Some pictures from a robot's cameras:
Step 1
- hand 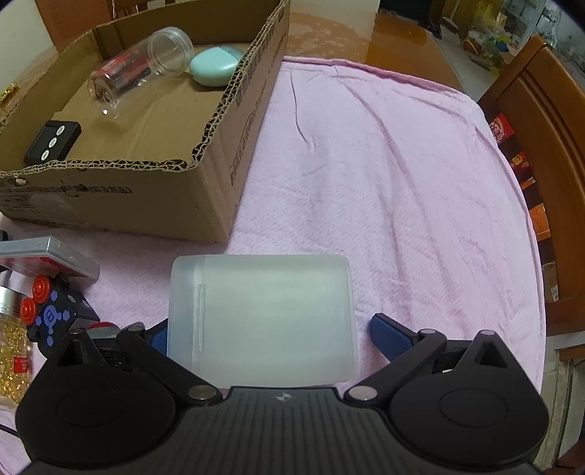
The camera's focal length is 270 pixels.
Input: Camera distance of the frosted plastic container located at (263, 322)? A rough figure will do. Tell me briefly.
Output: About 11 cm.
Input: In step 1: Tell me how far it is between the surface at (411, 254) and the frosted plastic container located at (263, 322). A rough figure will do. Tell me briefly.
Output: I'd say 11 cm.
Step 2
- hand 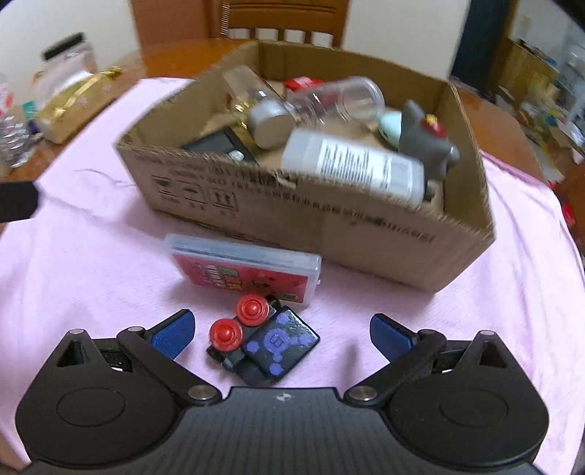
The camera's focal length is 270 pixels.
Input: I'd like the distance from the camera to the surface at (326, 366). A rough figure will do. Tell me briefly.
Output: Its depth is about 16 cm.
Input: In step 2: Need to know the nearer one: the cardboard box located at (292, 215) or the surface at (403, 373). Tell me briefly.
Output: It's the surface at (403, 373).
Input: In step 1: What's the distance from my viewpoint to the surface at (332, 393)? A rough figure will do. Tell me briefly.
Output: Close to 6 cm.
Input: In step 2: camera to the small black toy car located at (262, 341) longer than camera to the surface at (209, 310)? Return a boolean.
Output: False
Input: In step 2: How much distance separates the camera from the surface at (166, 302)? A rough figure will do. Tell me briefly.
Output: Looks like 18 cm.
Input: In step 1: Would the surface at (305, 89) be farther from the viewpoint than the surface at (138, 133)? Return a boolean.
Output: True
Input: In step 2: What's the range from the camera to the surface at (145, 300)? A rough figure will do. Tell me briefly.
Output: Depth: 18 cm.
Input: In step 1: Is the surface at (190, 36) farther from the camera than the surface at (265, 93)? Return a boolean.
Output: True
